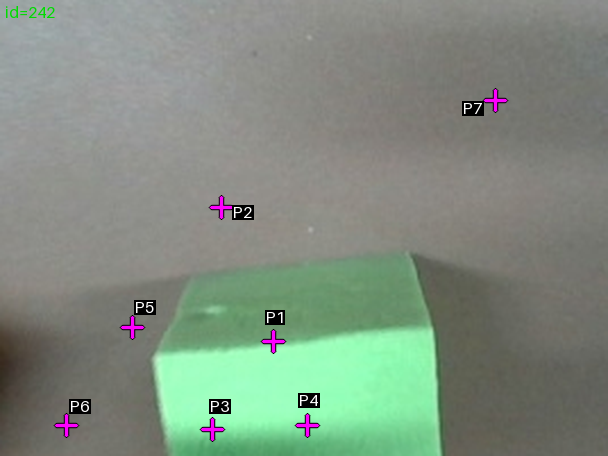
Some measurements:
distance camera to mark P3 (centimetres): 19.2
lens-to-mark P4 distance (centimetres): 19.1
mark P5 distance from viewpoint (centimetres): 24.9
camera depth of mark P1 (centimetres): 19.1
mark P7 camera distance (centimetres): 23.3
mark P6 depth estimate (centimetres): 25.5
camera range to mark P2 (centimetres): 24.1
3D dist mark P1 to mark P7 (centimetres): 9.2
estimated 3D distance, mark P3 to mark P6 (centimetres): 8.1
